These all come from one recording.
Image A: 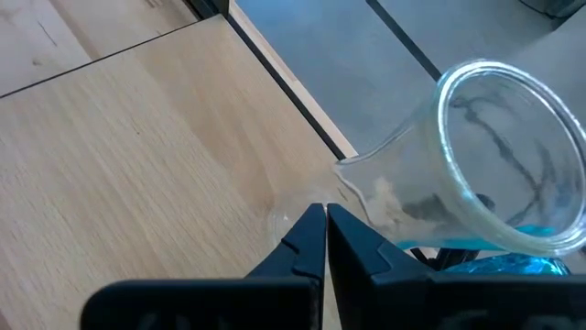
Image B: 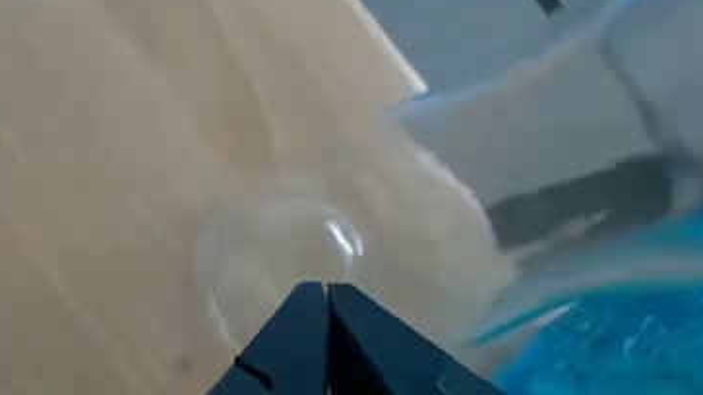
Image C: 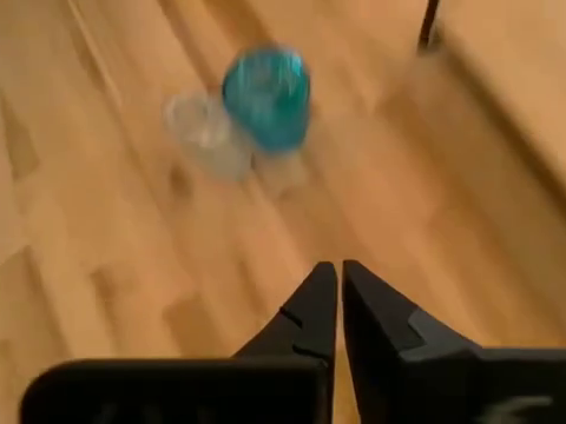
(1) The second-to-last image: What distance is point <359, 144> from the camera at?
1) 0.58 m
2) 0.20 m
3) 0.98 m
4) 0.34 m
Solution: 2) 0.20 m
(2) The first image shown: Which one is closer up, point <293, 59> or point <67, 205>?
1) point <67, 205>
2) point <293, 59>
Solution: 1) point <67, 205>
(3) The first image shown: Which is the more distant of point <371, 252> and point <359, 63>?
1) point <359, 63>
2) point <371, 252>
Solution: 1) point <359, 63>
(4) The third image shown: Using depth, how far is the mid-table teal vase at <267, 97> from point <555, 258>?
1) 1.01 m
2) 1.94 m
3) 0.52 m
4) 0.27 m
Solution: 4) 0.27 m
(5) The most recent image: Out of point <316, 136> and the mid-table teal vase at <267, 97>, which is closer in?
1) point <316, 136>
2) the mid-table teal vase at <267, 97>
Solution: 2) the mid-table teal vase at <267, 97>
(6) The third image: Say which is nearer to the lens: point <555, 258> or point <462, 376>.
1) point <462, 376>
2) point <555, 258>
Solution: 1) point <462, 376>
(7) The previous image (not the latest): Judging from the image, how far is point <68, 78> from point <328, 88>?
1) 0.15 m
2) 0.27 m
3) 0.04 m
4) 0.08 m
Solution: 4) 0.08 m
